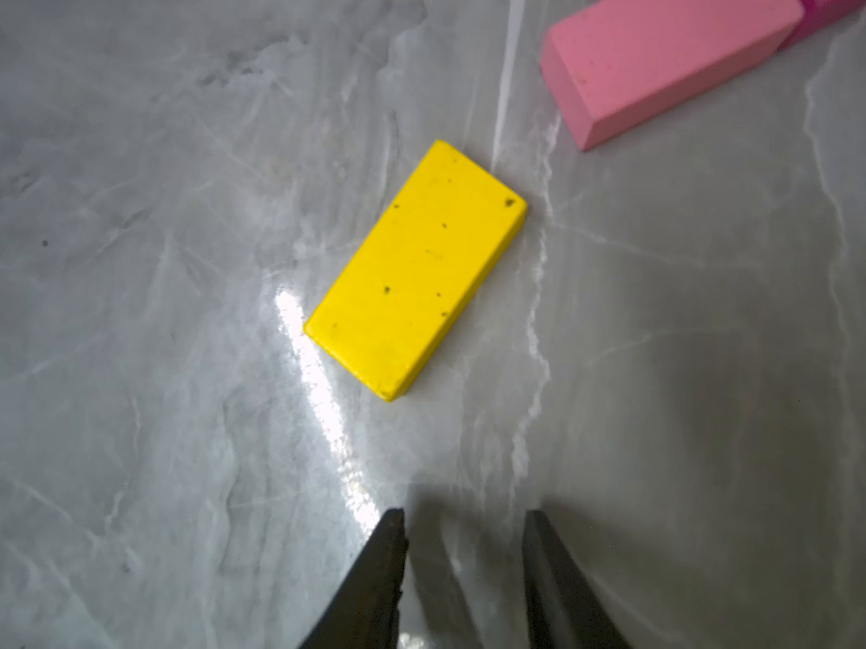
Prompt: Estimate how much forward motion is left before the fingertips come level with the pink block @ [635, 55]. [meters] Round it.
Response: 0.05m

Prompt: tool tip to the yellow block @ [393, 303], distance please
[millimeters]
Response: 59mm

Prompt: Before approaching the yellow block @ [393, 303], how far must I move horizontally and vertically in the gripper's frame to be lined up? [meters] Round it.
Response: 0.02m left, 0.05m up

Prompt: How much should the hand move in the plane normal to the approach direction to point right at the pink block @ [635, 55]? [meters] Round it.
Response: 0.04m right, 0.10m up

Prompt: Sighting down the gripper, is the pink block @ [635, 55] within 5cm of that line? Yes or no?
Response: no

